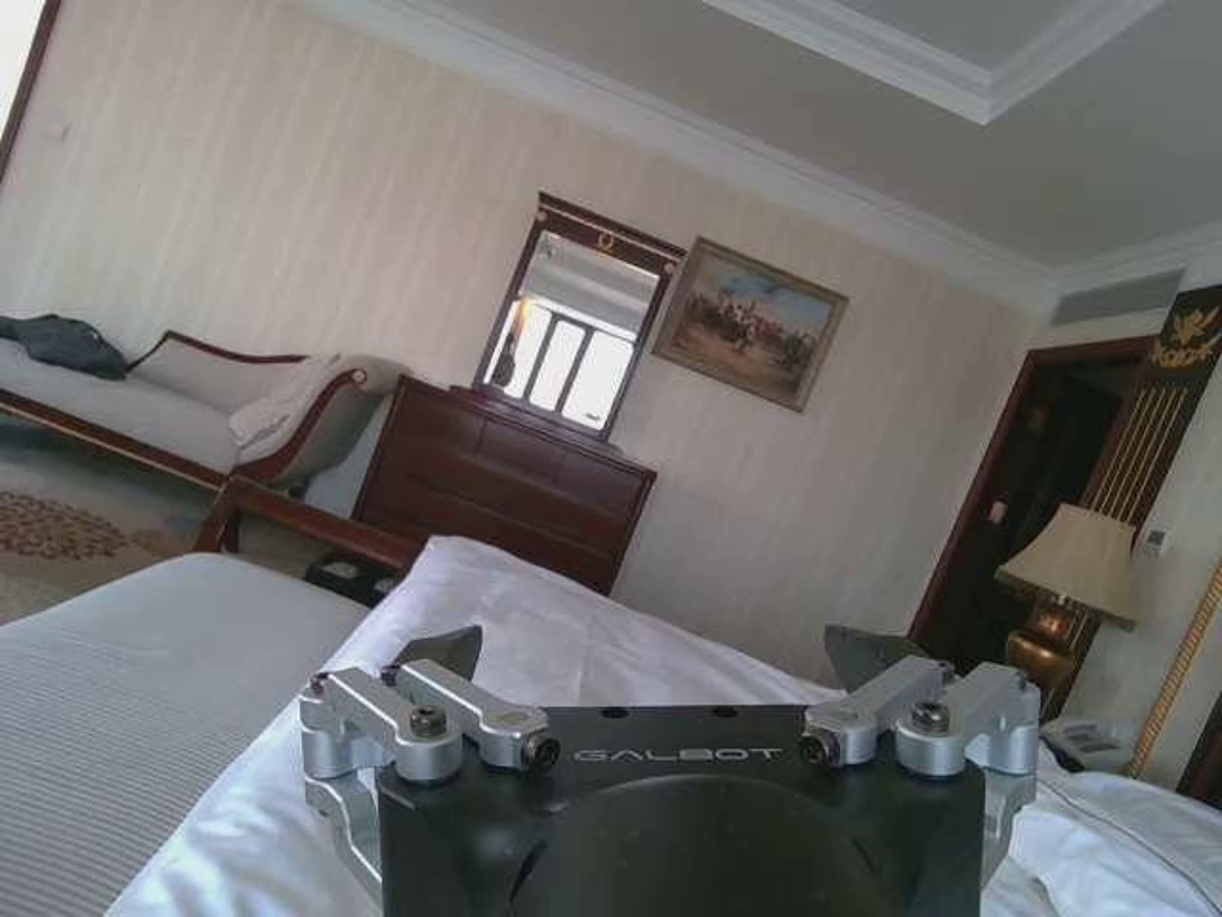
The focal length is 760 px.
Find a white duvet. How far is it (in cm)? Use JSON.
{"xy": [1104, 845], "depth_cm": 103.7}
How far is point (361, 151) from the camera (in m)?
3.528
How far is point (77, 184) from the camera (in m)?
3.459
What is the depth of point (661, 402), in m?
3.699
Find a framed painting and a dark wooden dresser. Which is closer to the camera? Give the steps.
Framed painting: pixel (753, 325), depth ~ 368.8 cm
Dark wooden dresser: pixel (468, 467), depth ~ 321.6 cm
Comparison: 321.6 < 368.8
Answer: dark wooden dresser
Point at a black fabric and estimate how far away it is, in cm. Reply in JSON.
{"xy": [62, 342], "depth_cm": 304.1}
